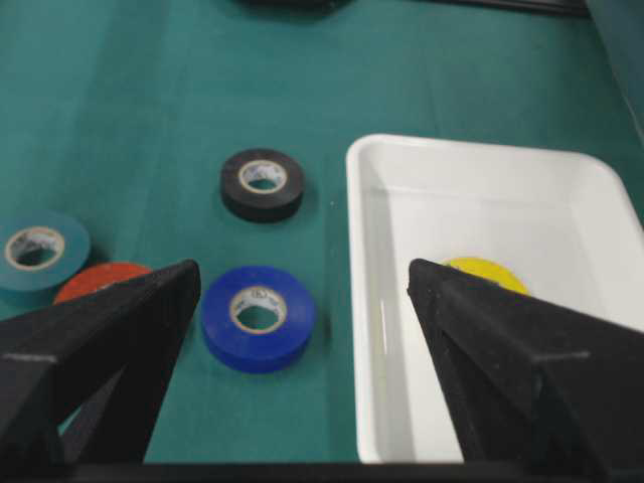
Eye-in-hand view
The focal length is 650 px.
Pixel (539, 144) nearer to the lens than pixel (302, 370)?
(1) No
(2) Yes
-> (1) No
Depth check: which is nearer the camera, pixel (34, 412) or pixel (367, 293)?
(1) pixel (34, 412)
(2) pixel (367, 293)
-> (1) pixel (34, 412)
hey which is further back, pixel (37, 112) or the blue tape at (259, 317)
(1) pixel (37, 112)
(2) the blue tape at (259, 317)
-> (1) pixel (37, 112)
